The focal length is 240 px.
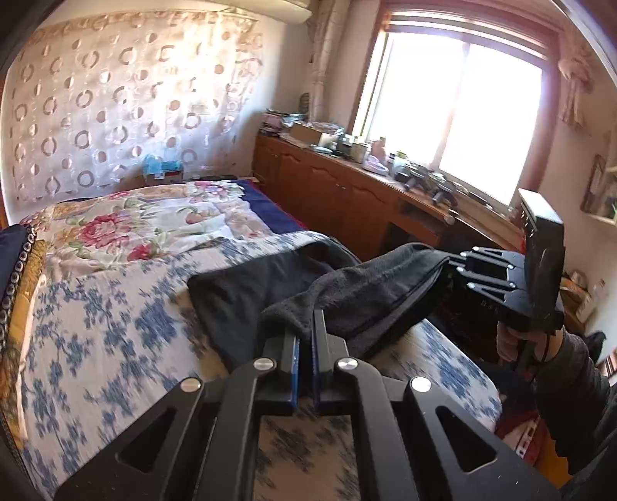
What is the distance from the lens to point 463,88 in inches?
41.14

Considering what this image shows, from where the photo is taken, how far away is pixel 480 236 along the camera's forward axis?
0.594 m

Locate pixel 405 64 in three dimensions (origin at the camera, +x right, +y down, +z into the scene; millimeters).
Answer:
(766, -1496, 1269)

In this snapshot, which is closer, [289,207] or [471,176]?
[471,176]

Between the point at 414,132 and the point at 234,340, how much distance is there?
178.9cm

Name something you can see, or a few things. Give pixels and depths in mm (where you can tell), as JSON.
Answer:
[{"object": "bed", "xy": [96, 308]}, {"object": "black fleece garment", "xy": [359, 293], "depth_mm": 167}, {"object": "wooden cabinet", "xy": [339, 192], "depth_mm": 1469}, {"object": "floral quilt", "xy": [147, 223], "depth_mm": 832}]

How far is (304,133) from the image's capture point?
1625 mm

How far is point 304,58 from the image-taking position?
1.719 m

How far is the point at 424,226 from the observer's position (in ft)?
3.716

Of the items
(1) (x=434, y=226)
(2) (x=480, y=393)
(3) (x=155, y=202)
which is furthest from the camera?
(1) (x=434, y=226)

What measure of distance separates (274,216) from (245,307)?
876 millimetres

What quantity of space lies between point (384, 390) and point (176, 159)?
2.067m

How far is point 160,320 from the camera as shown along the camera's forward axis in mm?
228

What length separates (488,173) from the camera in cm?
114.1

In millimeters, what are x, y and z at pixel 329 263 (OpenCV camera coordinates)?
(33, 10, 346)

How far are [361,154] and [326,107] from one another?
67.8 centimetres

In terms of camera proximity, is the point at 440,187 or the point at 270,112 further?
the point at 270,112

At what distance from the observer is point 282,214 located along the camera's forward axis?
1.145m
